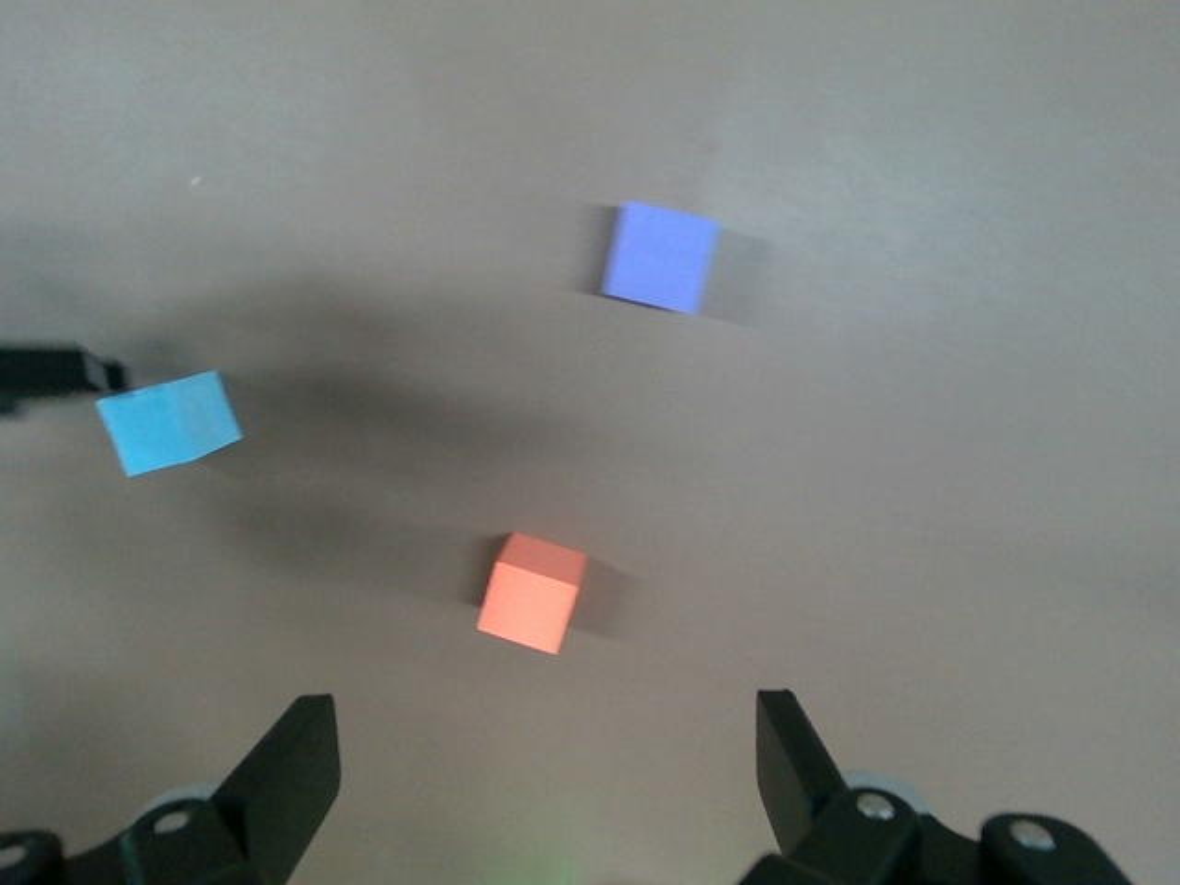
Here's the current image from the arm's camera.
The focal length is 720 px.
If something is placed just left of the blue block located at (166,424) in the picture, is it on the side of the blue block located at (166,424) that faces the orange block located at (535,585)?
(A) no (B) yes
(A)
In pixel coordinates, is x of the orange block located at (535,585) minus x of the blue block located at (166,424) negative or positive?
(A) positive (B) negative
(A)
